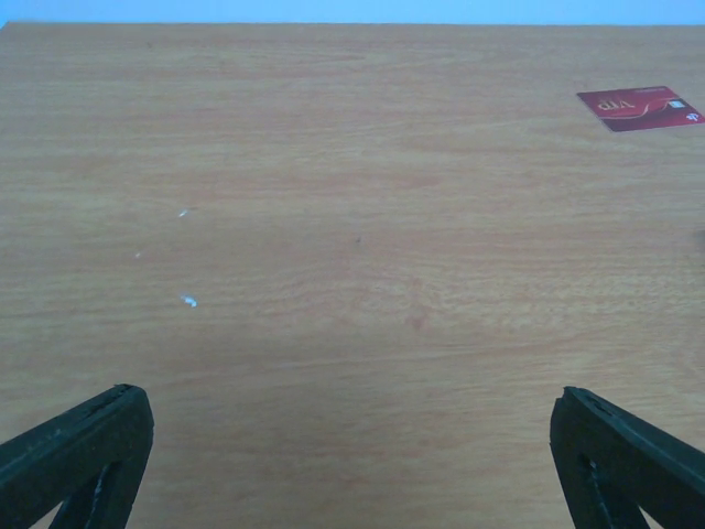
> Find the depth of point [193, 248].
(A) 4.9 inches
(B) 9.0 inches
(B) 9.0 inches
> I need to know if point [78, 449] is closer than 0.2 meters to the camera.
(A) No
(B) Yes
(B) Yes
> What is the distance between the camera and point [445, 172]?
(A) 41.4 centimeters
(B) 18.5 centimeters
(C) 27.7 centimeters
(C) 27.7 centimeters
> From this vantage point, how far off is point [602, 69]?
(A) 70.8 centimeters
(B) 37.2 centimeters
(B) 37.2 centimeters
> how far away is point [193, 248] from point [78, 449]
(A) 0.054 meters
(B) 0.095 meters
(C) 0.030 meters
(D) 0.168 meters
(D) 0.168 meters
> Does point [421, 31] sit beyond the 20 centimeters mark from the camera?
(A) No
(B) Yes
(B) Yes
